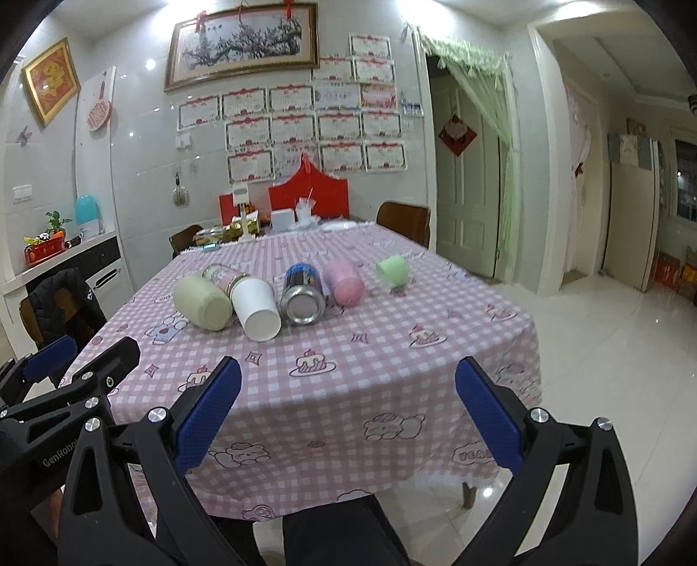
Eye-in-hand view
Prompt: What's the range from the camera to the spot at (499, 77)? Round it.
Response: 1.4 metres

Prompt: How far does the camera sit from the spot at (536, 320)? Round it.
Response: 1.6 metres

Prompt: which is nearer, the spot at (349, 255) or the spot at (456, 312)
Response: the spot at (456, 312)

